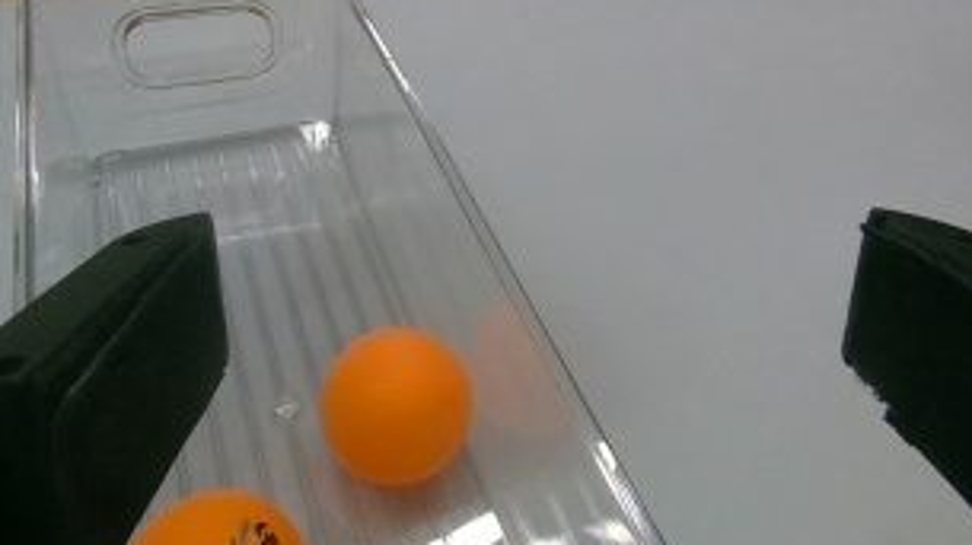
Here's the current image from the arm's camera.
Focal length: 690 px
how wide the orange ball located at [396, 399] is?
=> 3.7cm
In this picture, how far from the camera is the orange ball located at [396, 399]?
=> 16.9cm
